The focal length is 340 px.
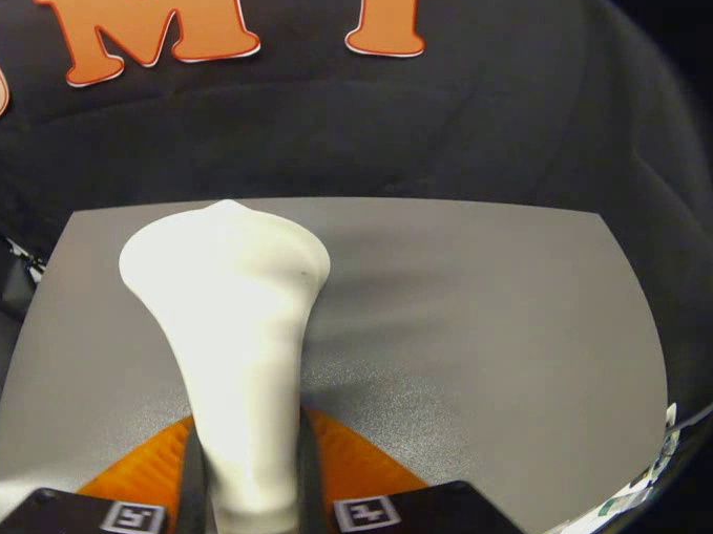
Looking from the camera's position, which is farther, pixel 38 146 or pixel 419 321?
pixel 38 146

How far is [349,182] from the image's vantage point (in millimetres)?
834

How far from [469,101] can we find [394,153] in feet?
0.832

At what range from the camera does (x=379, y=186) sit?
870mm

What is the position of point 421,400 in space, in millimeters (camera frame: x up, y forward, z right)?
(-82, 176, 40)

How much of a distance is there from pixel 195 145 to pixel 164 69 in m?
0.208

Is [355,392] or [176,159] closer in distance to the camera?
[355,392]

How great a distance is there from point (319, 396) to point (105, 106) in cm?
69.1

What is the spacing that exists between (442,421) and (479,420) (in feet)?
0.084

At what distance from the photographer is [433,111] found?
0.712 metres

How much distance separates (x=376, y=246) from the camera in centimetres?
23.6

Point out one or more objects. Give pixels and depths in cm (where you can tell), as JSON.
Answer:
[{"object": "white plastic garment steamer", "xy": [232, 329]}, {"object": "flat grey cloth", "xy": [495, 329], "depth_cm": 21.5}]

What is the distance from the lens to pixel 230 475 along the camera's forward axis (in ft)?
0.319

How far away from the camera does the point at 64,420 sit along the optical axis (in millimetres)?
122

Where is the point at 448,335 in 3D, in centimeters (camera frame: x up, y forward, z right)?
(-4.6, 20.5, 5.9)

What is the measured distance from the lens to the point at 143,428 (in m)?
0.133

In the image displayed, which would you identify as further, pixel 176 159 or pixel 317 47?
pixel 176 159

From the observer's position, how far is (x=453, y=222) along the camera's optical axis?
270 millimetres
